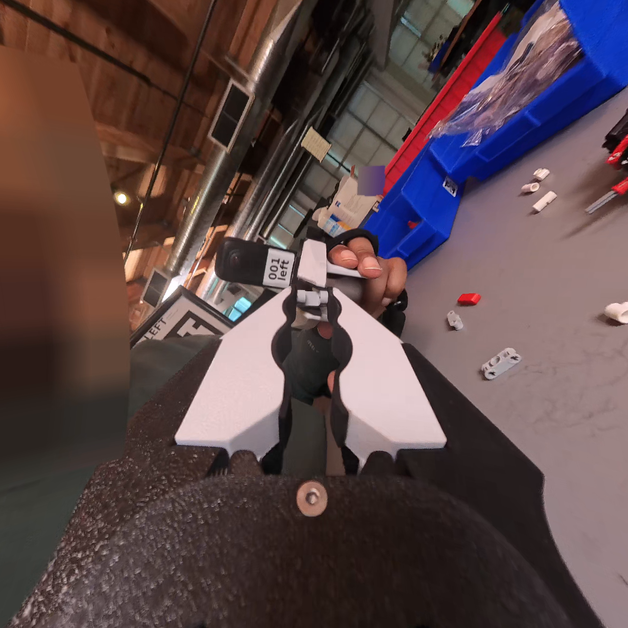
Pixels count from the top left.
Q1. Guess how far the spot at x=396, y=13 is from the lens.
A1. 192.8 inches

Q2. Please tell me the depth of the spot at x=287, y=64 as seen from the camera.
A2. 125.6 inches

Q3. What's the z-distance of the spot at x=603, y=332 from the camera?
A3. 5.2 inches

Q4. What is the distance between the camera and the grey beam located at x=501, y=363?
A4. 6.5 inches

